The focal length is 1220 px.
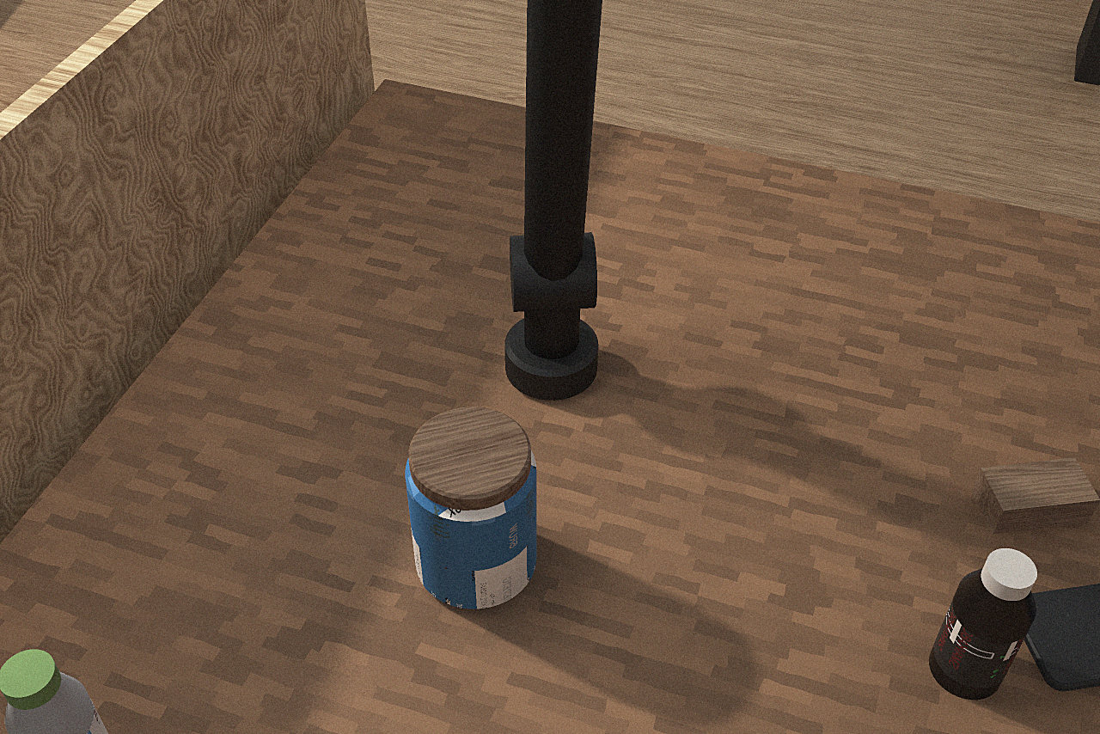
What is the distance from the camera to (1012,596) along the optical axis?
737mm

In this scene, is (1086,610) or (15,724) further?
(1086,610)

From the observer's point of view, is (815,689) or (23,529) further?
(23,529)

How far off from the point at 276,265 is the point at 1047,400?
2.229 ft

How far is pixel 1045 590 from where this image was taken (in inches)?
34.13

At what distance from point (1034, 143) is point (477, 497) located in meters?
2.277

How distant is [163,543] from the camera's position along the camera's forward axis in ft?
2.920

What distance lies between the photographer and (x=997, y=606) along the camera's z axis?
745 mm

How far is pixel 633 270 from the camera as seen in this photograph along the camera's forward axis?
3.649ft

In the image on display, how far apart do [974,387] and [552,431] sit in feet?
1.164

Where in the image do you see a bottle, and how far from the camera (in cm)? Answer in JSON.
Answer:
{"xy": [985, 626], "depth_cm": 75.1}

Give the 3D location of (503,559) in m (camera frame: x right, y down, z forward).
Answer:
(-0.031, 0.129, 0.814)

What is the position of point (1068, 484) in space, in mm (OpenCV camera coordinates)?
(384, 87, 901)

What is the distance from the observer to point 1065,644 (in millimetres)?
826

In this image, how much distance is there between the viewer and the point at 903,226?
116.1cm

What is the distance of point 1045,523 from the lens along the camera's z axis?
90.3 cm

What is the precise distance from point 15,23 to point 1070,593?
9.528ft
